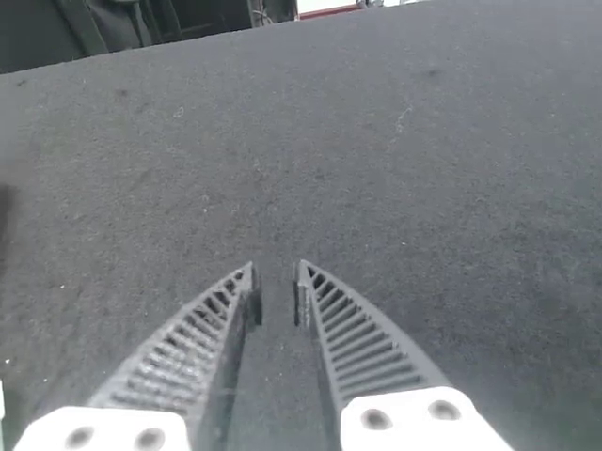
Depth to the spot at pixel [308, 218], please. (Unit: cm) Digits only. 26
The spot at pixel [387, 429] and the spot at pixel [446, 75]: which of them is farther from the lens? spot at pixel [446, 75]
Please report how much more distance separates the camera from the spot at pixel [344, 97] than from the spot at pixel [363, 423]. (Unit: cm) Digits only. 25
